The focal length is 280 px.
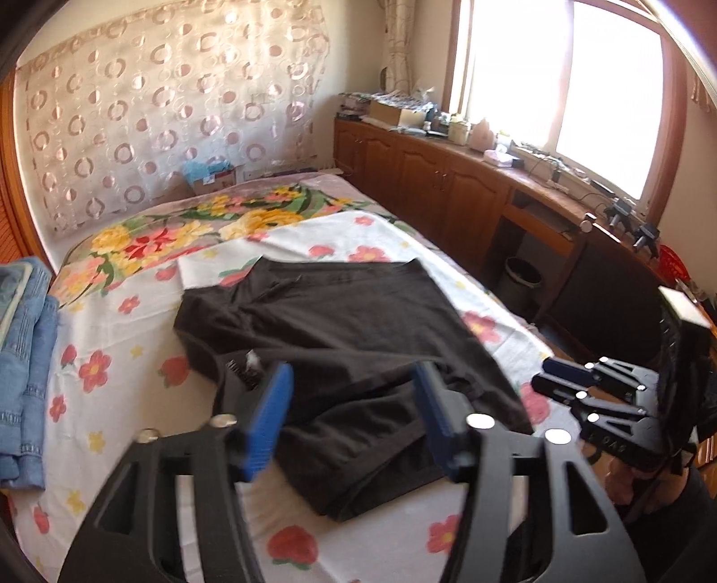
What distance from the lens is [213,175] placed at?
4.741 feet

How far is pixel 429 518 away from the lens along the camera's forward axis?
14.6 cm

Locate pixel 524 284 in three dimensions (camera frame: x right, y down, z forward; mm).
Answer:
(922, -88, 1258)

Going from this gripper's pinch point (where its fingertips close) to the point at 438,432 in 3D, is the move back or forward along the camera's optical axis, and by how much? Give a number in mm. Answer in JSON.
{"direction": "back", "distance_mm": 57}

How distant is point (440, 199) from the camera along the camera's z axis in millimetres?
1354

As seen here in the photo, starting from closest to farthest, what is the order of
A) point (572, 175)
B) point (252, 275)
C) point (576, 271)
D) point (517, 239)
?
point (252, 275) < point (576, 271) < point (572, 175) < point (517, 239)

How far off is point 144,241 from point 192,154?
3.127 feet

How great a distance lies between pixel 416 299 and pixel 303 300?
124 mm

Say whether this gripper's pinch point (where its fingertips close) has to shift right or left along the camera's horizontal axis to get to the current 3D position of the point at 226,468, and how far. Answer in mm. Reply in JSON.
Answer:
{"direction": "left", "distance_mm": 31}

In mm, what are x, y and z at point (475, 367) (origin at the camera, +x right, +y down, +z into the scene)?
(119, 63, 240)

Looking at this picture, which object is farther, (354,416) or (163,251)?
(163,251)

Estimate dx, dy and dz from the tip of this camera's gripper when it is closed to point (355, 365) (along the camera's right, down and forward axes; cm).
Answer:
(0.4, 1.4, 7.5)

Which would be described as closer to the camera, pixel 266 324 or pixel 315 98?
pixel 266 324

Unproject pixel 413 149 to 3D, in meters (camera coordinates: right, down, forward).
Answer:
(0.349, -0.846, 1.353)

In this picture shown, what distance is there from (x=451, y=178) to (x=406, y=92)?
92.8 cm

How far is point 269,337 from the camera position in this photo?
0.244 metres

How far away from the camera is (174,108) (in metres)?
1.136

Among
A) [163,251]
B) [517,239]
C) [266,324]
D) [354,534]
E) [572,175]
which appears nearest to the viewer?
[354,534]

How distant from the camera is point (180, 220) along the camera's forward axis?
0.938 m

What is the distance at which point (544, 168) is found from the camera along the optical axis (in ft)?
3.492

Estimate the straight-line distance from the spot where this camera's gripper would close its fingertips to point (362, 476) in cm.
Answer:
7.8

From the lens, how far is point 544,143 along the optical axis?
3.572 ft

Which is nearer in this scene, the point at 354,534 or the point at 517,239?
the point at 354,534

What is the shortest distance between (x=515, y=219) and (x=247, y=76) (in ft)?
5.822

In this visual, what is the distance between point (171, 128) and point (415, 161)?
1.529 meters

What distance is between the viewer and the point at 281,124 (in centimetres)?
158.6

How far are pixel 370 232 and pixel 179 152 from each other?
1.704 metres
